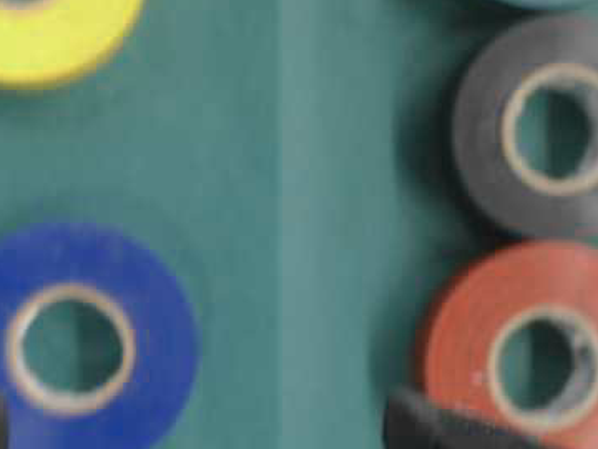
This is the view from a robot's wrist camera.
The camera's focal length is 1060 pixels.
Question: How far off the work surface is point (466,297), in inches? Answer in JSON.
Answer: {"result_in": 0.7}

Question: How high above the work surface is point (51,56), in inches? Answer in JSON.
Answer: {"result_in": 0.7}

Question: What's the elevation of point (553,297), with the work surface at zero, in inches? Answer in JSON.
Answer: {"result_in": 0.7}

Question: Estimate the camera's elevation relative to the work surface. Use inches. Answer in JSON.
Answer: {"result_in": 12.9}

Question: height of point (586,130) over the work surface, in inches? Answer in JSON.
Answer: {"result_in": 0.0}

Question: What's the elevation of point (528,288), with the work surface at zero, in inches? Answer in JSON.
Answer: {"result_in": 0.7}

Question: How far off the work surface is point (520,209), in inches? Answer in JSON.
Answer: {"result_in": 0.7}

